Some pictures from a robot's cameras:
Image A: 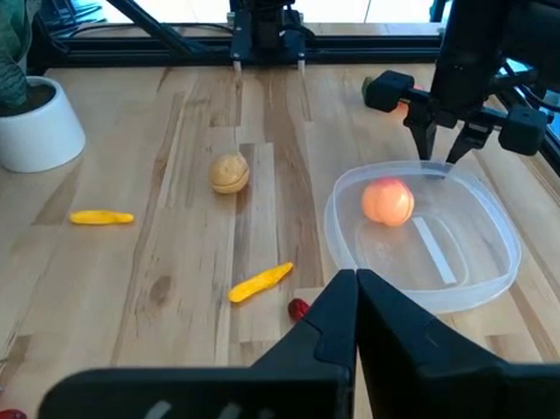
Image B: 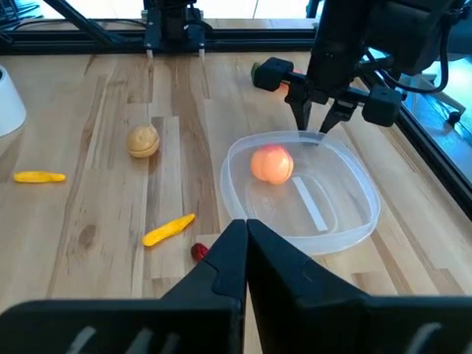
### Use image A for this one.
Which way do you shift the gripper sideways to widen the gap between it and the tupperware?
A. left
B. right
A

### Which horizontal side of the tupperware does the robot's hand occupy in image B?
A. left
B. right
A

